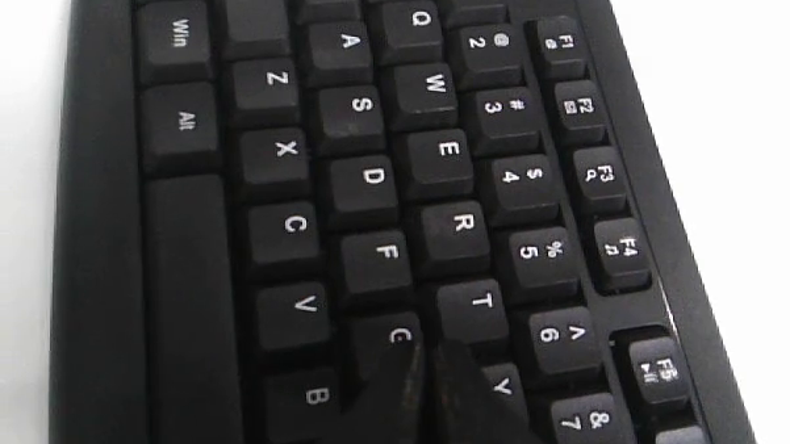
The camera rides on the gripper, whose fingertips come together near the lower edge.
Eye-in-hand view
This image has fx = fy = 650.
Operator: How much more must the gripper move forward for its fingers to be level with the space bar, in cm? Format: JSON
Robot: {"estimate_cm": 1.3}
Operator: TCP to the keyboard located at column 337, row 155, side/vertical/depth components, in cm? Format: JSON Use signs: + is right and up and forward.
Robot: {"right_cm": -2.0, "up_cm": 3.9, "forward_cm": 4.9}
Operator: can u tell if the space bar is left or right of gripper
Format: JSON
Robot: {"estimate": "left"}
